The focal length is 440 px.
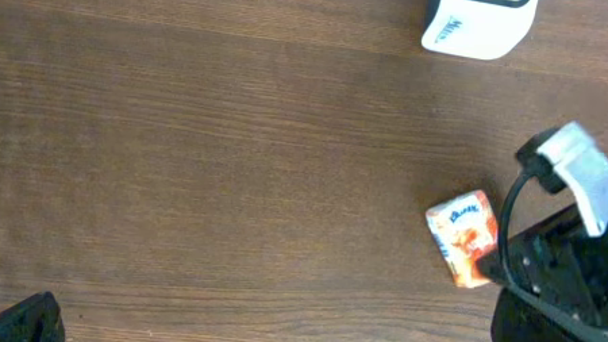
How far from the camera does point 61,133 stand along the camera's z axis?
0.391 metres

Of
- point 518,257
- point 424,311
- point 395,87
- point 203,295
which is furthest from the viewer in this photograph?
point 395,87

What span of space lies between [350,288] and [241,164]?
0.497 ft

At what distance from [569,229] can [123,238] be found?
0.354 m

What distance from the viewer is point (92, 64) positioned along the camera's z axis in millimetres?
406

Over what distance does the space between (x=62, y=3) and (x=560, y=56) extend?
0.517m

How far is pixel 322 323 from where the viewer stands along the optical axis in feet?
1.294

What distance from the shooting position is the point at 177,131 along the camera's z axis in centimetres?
40.6

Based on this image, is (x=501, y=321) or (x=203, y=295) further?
(x=203, y=295)

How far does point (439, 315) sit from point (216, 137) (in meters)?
0.264

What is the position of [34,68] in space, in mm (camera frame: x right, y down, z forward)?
(-255, -97, 397)

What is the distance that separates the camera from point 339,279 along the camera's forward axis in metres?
0.404

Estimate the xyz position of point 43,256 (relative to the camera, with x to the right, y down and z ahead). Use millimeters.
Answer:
(-226, 74, 370)

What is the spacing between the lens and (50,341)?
0.298ft

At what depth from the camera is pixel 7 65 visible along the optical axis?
39.4cm

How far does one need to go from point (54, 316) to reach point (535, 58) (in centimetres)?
50.8

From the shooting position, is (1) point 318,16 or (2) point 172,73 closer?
(2) point 172,73

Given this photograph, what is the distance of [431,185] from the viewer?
1.419 ft

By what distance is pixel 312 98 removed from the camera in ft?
1.414

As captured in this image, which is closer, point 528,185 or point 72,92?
point 72,92

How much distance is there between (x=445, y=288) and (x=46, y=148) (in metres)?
0.389

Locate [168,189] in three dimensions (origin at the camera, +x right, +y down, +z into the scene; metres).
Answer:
(-0.124, 0.017, 0.396)

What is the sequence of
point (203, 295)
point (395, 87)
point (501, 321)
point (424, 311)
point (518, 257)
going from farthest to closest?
point (395, 87)
point (424, 311)
point (203, 295)
point (518, 257)
point (501, 321)
